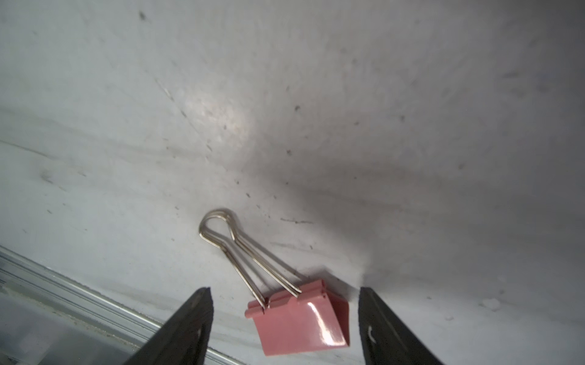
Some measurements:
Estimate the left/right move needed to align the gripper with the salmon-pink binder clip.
right 0.008 metres

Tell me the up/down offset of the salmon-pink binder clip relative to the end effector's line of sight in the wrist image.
down 0.018 metres

